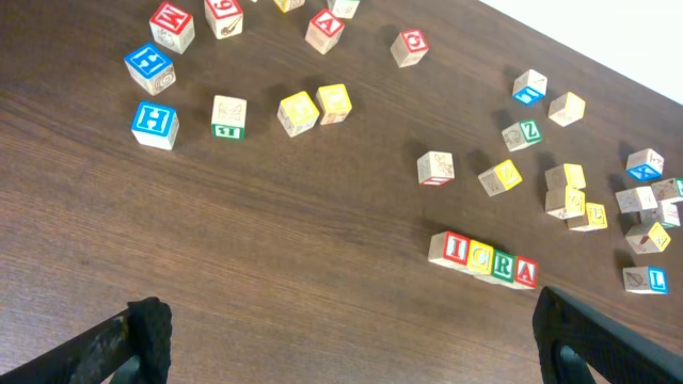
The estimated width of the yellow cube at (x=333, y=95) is 3 cm.
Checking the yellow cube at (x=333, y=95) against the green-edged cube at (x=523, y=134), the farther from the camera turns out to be the green-edged cube.
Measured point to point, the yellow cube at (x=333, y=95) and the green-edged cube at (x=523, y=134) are 25 cm apart.
